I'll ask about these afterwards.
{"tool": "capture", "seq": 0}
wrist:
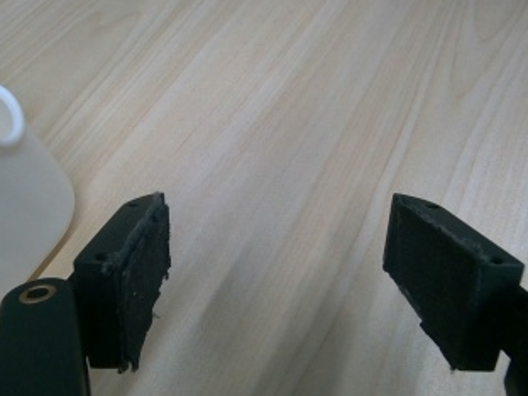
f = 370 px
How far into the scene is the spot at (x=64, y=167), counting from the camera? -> 0.156 m
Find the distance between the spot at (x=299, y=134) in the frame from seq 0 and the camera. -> 0.160 m
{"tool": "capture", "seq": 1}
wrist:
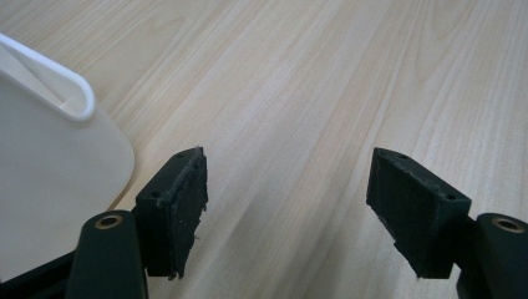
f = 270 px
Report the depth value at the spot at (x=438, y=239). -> 0.068 m
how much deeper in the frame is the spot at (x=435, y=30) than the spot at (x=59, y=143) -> 0.085 m
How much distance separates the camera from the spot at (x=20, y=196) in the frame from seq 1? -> 0.088 m
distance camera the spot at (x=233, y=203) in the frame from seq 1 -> 0.134 m
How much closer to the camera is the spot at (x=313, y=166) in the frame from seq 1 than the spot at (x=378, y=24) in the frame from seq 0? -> 0.048 m
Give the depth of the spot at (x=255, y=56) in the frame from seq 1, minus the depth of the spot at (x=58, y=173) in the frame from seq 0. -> 0.050 m
